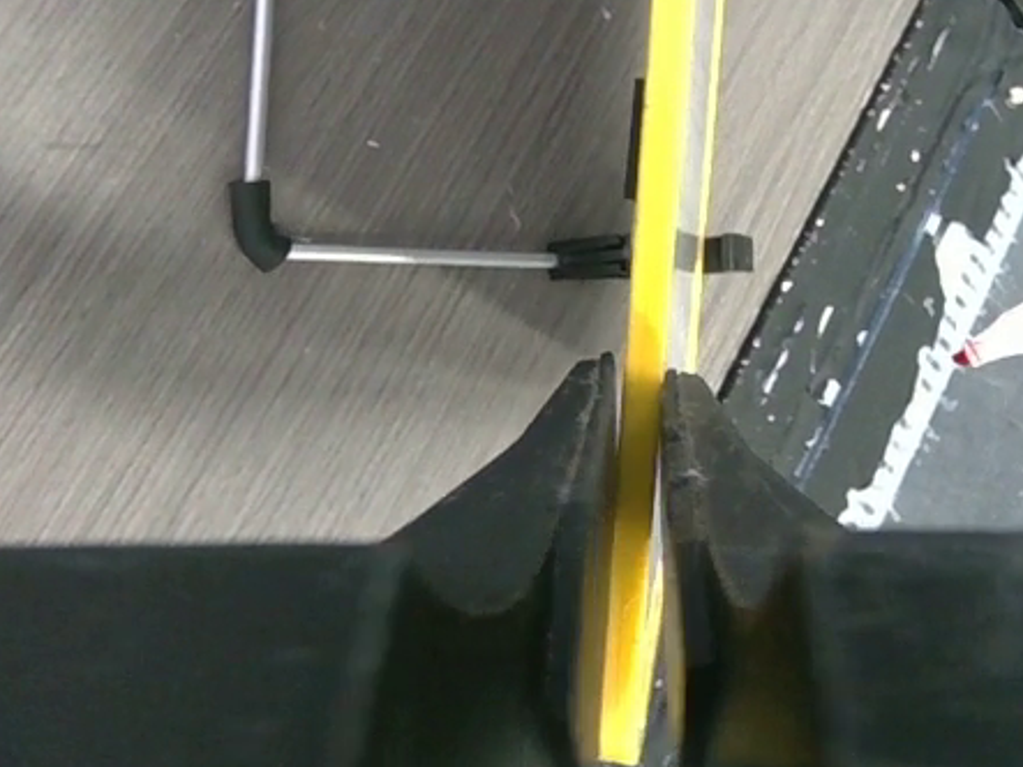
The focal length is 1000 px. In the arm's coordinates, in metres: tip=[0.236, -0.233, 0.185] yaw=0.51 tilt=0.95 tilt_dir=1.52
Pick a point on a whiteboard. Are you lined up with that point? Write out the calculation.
Whiteboard: pixel (668, 144)
Going straight down, the gripper lands at: (279, 270)
Offset right in the picture: about -0.001 m
Offset up in the picture: about 0.036 m
Picture right, in the arm's axes = (cos(yaw), sin(yaw)) = (cos(0.51), sin(0.51)) = (0.873, 0.488)
Picture up, in the arm's axes = (-sin(yaw), cos(yaw)) = (-0.488, 0.873)
Move = offset right * picture right + offset up * picture up = -0.001 * (0.873, 0.488) + 0.036 * (-0.488, 0.873) = (-0.018, 0.031) m
Goal = tip + move = (0.236, -0.233) + (-0.018, 0.031) = (0.218, -0.202) m
Distance to move = sqrt((-0.018)^2 + 0.031^2) = 0.036 m
Lined up (within 0.02 m)? 0.036 >= 0.02, so no
